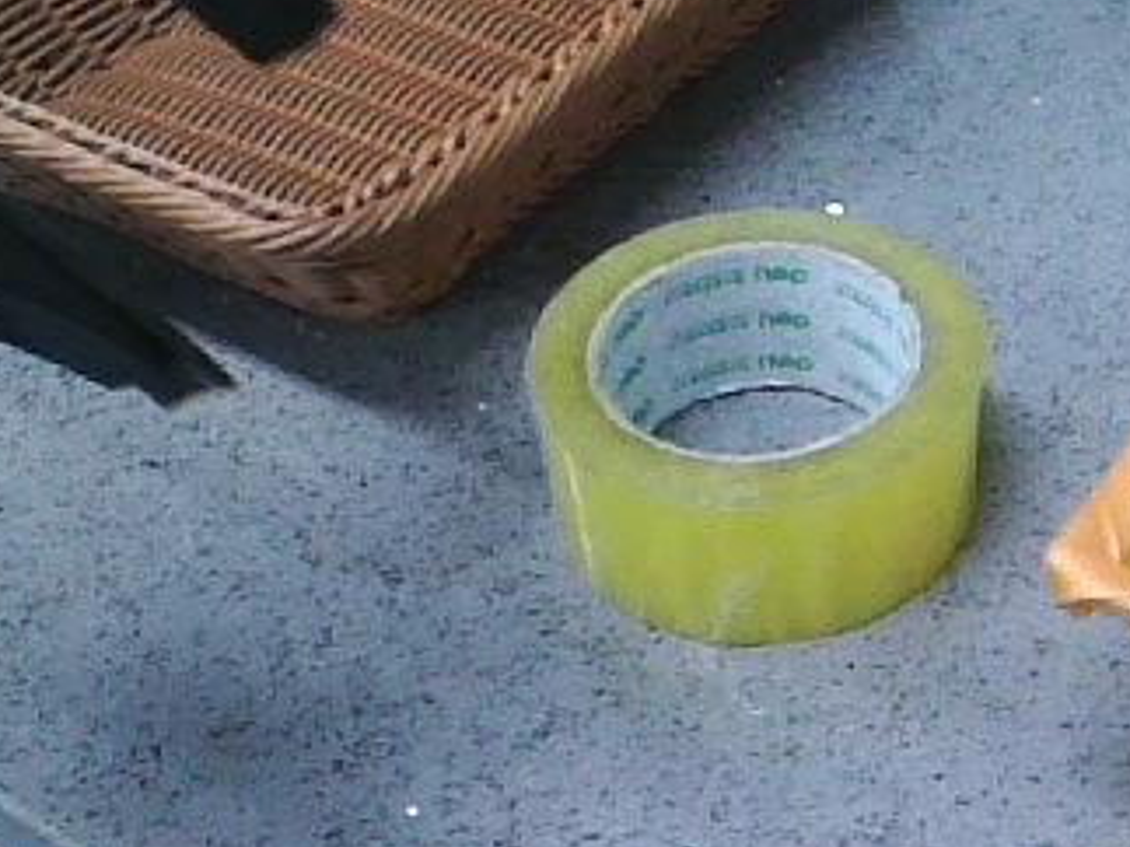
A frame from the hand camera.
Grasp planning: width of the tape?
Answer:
About 10.3 cm.
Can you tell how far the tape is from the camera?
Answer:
About 39.3 cm.
